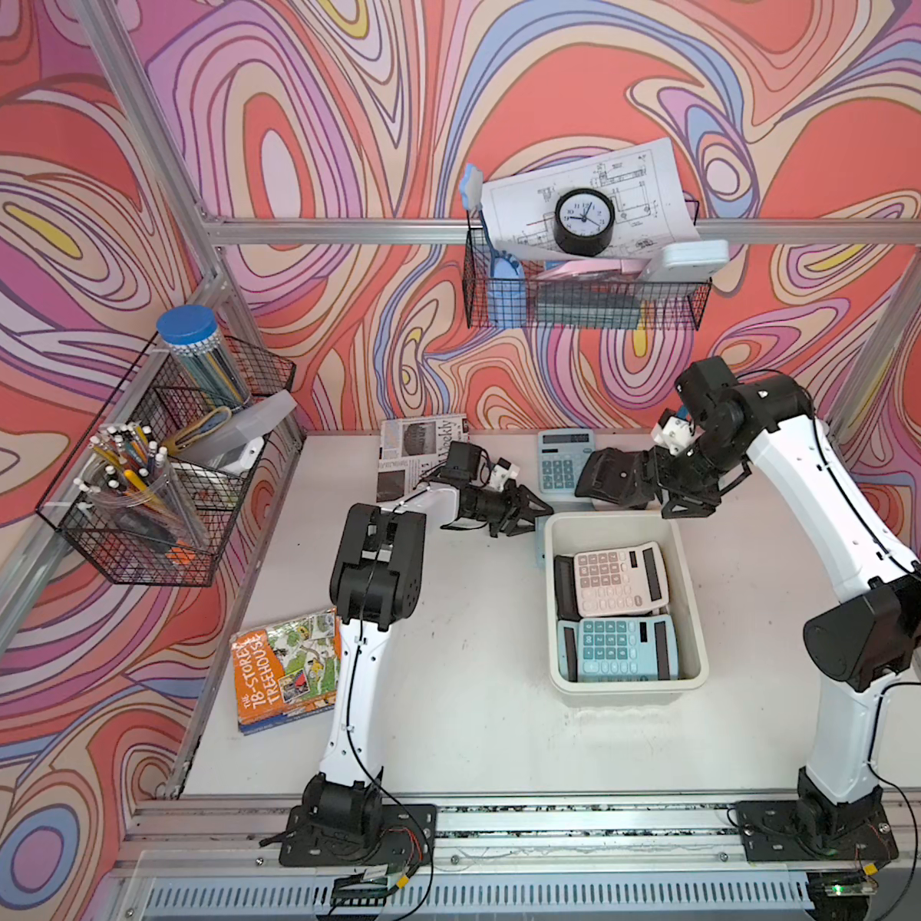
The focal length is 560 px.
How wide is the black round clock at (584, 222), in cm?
8.6
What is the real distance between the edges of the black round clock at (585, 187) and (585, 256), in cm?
9.2
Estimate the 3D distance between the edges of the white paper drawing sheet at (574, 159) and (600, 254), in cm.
16.5
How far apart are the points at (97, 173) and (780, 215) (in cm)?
97.2
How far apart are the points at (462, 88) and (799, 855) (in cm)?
112.9
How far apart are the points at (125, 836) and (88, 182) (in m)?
0.846
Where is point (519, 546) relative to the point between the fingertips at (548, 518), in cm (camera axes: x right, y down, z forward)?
-5.4, 5.2, -1.2
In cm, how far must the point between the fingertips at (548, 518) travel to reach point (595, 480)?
11.7
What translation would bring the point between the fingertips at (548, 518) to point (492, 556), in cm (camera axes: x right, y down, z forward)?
-10.2, 6.8, -2.7
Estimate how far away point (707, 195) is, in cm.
90.0
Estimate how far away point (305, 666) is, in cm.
84.5
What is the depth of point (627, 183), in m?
0.843
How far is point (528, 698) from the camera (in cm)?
87.6
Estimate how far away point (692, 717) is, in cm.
85.5
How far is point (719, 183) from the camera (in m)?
0.885
